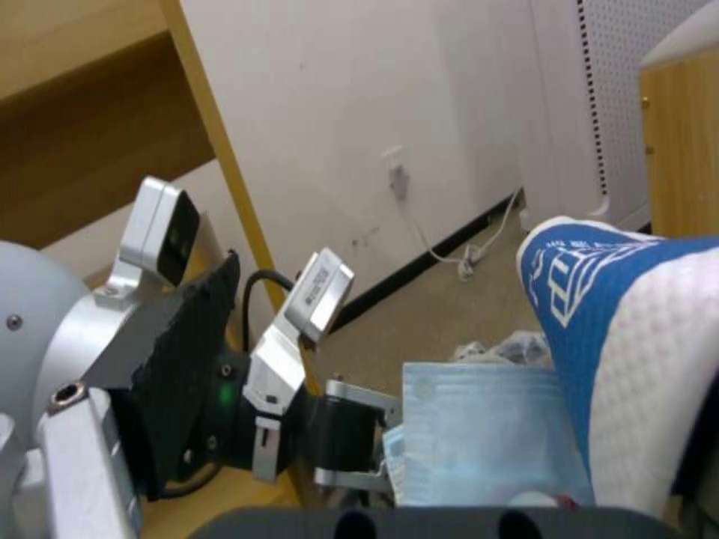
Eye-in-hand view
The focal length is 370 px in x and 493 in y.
Prompt: Taking the point at column 139, row 44 as the reference, how far behind it is the point at column 448, row 85 in depth? In m, please. Return JSON.
Response: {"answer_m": 0.90}

Prompt: How far is the point at column 395, row 332 from me, looking through this camera? In m, please. Return JSON.
Response: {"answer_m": 1.22}

Prompt: Camera-to-point at column 411, row 133 range? In m, please. Return JSON.
Response: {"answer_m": 1.35}

Prompt: Of the point at column 553, row 87 and the point at column 464, row 123, is the latter farther from the camera? Return JSON.
Response: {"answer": true}

Prompt: Tell me the distance from the camera to the point at column 80, row 241. In m, please. Return JSON.
Response: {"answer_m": 1.01}

